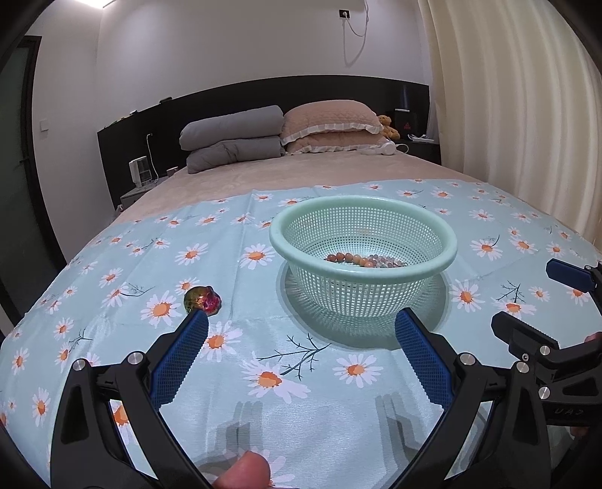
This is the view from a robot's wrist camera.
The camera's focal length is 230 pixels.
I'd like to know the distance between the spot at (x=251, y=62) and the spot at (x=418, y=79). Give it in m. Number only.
1.44
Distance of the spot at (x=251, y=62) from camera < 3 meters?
yep
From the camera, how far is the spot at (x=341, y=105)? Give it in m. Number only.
1.29
